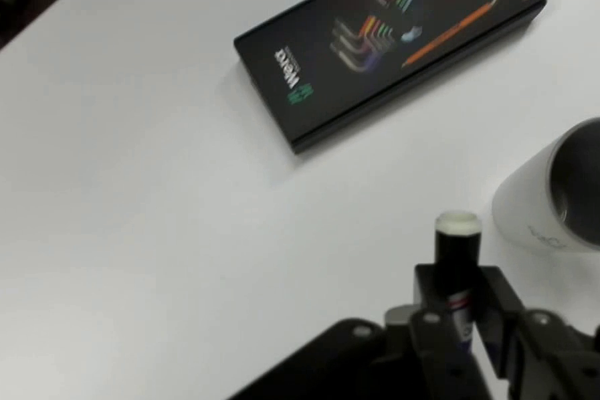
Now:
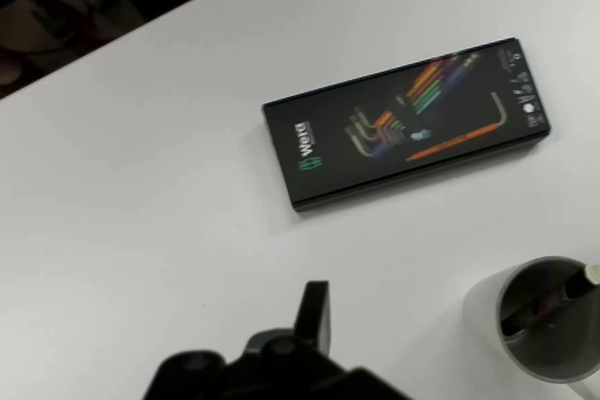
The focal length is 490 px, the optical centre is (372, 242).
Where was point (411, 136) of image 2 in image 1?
[402, 38]
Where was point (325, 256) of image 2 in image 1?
[334, 196]
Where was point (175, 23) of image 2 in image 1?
out of view
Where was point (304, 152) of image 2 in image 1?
[291, 82]
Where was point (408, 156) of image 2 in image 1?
[403, 62]
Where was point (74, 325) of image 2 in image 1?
[91, 324]
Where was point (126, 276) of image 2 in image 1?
[133, 261]
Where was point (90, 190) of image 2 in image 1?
[68, 179]
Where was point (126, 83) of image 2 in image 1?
[74, 52]
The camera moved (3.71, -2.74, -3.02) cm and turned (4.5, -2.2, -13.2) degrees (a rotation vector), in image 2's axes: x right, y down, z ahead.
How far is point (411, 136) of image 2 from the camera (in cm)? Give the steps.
Match in image 1: (402, 38)
Lens distortion: small
Without the rotation = (402, 38) rotated by (-4.5, 2.2, 13.2) degrees = (460, 95)
Disparity in x = 460 - 411 = 49 px
Pixels from centre = 460 - 372 = 88 px
Depth = (focal length * move right - pixels from centre * move ahead) / disparity = (490 * 3.71 - 88 * (-3.02)) / 49 = (1817.9 - (-265.76)) / 49 = 2083.66 / 49 = 42.5 cm
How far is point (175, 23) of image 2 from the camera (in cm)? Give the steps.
Match in image 1: out of view, so can't triangulate
Estimated depth ≈ 47.2 cm
